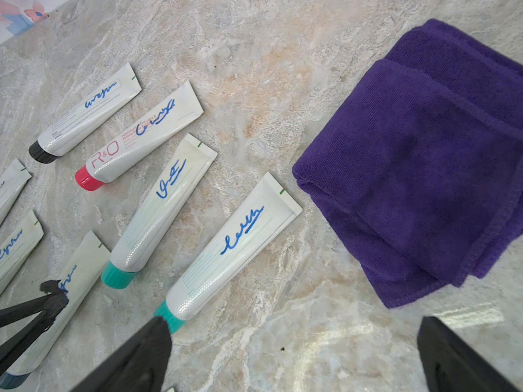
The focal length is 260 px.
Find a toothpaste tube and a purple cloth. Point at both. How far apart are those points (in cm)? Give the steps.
Toothpaste tube: at (179, 108), depth: about 30.0 cm
Purple cloth: at (428, 180), depth: about 19.3 cm
Difference across the image: about 24.3 cm
Depth difference = 30.0 - 19.3 = 10.7 cm
Total distance = sqrt(difference across the image^2 + depth difference^2) = sqrt(24.3^2 + 10.7^2) = 26.6 cm
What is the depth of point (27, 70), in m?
0.416
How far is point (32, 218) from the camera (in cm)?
34.6
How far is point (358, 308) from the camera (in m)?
0.216
